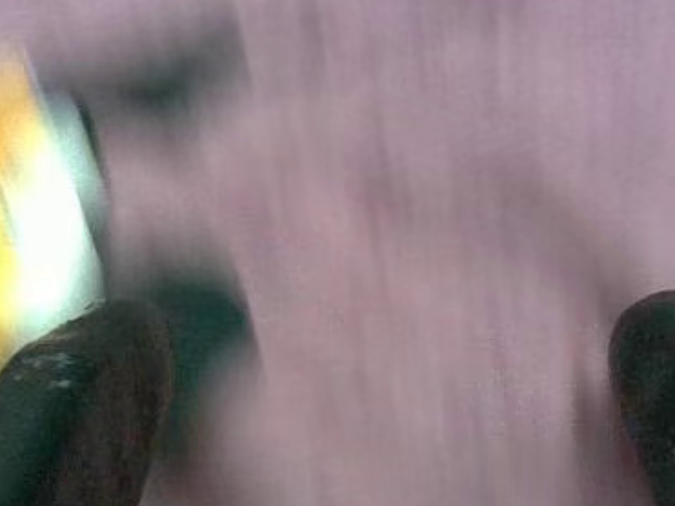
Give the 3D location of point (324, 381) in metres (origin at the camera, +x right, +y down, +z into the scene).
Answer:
(-0.002, 0.021, 0.118)

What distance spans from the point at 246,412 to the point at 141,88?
0.090 metres

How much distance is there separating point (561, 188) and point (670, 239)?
0.068 ft

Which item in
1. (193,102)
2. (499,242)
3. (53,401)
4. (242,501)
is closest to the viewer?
(53,401)

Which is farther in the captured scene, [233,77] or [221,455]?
[233,77]

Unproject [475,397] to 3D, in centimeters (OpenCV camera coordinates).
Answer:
(2.2, 2.3, 11.4)

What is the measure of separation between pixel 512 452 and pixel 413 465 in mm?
15

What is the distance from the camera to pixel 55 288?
0.476 ft

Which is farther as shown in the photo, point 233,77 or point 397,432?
point 233,77

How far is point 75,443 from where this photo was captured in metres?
0.067

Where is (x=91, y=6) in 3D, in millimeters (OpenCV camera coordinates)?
(-63, -63, 194)

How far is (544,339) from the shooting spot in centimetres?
11.9

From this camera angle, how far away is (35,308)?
144mm

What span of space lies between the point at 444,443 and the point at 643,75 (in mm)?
87

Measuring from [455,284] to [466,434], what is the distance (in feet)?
0.088

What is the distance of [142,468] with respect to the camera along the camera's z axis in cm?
8.9

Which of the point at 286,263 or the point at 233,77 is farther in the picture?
the point at 233,77

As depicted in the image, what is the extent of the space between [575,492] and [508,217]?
0.163ft

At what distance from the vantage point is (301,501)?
0.350 ft

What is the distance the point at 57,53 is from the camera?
0.183 meters

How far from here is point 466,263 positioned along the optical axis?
0.129 meters

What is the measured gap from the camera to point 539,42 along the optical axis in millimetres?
161

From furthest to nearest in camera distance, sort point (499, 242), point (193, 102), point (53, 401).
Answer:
1. point (193, 102)
2. point (499, 242)
3. point (53, 401)
